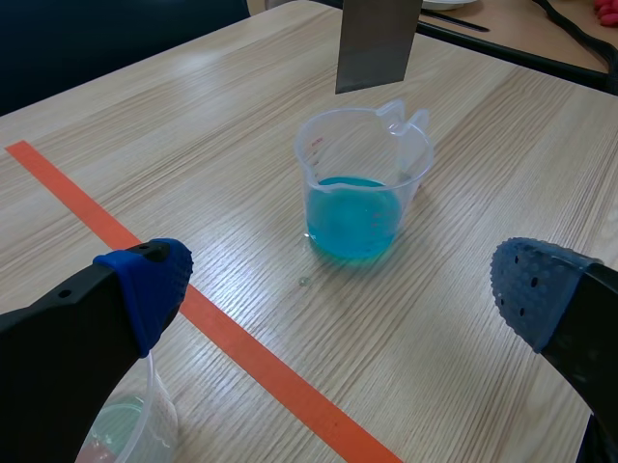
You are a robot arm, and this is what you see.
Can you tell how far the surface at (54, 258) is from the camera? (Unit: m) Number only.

0.297

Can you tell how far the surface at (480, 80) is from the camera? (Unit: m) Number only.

0.494

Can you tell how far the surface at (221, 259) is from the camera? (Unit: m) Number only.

0.300

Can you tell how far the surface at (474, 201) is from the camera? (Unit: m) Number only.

0.348

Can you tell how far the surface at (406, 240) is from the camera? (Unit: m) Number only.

0.316

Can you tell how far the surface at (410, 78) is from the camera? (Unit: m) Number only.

0.493

